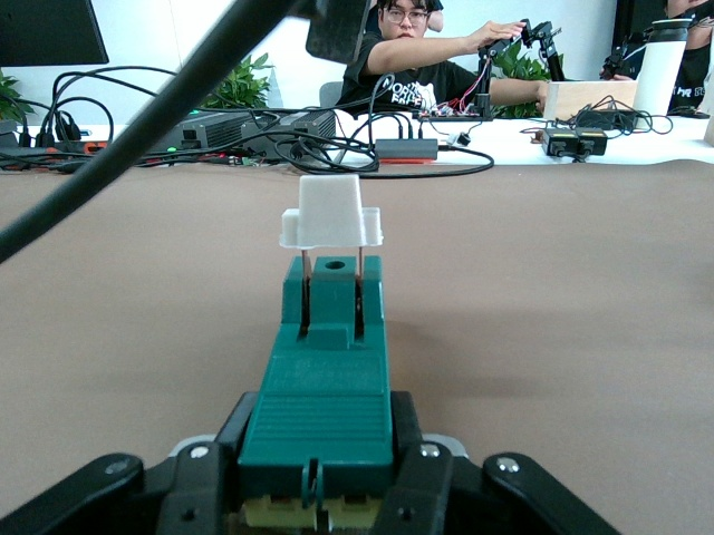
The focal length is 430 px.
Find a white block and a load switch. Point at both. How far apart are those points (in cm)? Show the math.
White block: pixel (330, 212), depth ≈ 16.3 cm
Load switch: pixel (324, 368), depth ≈ 15.1 cm
Gap across the image ≈ 5.6 cm
Depth gap = 16.3 - 15.1 = 1.2 cm
Straight-line distance = √(gap across the image² + depth gap²) = √(5.6² + 1.2²) = 5.7 cm
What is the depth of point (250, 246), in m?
0.34
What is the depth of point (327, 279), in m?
0.18
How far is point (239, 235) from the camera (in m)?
0.37
